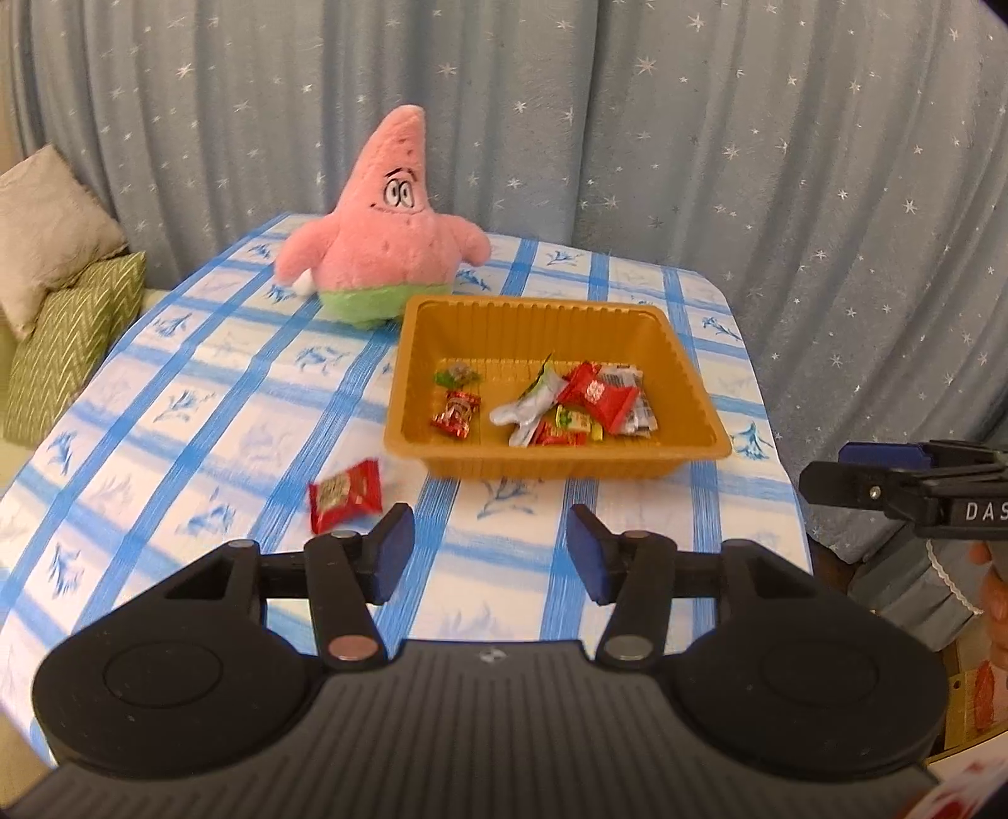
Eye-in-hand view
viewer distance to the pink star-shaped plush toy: 45 centimeters
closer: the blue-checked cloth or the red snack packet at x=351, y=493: The red snack packet
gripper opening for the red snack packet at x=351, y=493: 3 centimeters
